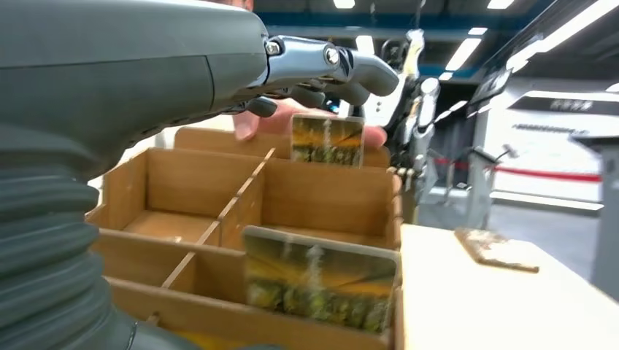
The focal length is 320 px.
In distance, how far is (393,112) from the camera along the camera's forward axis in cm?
228.8
